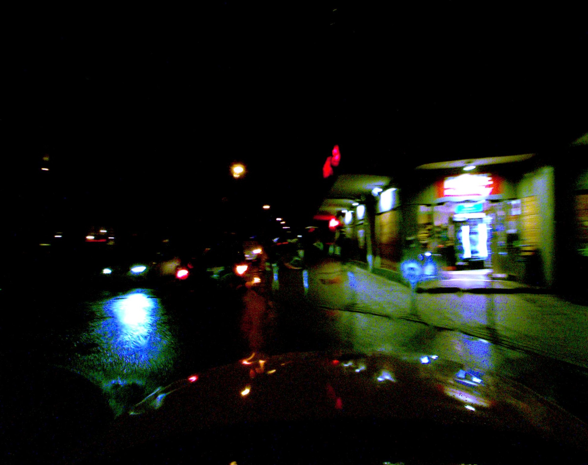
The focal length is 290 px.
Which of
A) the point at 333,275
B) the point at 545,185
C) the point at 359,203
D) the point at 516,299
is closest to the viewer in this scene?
the point at 516,299

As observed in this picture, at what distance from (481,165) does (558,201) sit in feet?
7.25

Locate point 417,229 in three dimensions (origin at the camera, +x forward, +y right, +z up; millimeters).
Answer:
(8622, 3843, 98)

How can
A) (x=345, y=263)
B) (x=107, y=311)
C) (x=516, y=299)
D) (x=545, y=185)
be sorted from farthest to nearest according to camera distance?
(x=345, y=263) > (x=107, y=311) > (x=545, y=185) > (x=516, y=299)

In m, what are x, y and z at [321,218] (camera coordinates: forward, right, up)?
(25.84, 2.61, 1.22)

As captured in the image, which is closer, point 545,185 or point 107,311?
point 545,185

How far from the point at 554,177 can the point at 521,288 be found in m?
2.74

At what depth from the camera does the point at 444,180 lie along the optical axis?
8.27m

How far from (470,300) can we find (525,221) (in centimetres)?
311

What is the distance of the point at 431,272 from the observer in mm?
8395

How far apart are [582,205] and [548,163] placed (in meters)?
1.25

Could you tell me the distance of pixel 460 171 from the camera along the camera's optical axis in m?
8.10

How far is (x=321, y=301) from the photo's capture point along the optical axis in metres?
7.79

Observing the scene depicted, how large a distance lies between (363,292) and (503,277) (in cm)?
405

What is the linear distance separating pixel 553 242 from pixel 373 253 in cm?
670

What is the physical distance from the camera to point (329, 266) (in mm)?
18264

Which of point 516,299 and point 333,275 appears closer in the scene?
point 516,299

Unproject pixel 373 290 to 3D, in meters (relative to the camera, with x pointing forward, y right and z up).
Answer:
(8.16, 2.32, -1.65)

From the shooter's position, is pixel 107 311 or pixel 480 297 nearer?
pixel 480 297

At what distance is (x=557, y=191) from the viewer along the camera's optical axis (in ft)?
20.3

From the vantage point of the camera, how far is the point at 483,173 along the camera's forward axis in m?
7.83

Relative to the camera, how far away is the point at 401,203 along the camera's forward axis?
8.78 meters

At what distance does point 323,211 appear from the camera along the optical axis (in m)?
20.0
